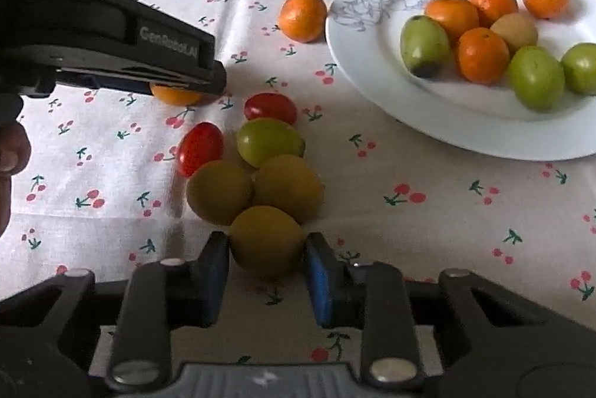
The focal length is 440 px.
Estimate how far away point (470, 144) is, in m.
0.172
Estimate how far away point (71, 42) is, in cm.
11.0
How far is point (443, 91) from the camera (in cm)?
20.9
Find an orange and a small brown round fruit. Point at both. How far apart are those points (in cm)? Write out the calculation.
Orange: pixel (483, 53), depth ≈ 19.4 cm
Small brown round fruit: pixel (268, 239), depth ≈ 13.2 cm
Offset in the image plane ≈ 13.0 cm
Depth offset = 19.4 - 13.2 = 6.2 cm
Distance = √(offset in the image plane² + depth offset²) = √(13.0² + 6.2²) = 14.4 cm
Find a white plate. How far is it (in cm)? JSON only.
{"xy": [483, 119], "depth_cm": 18.5}
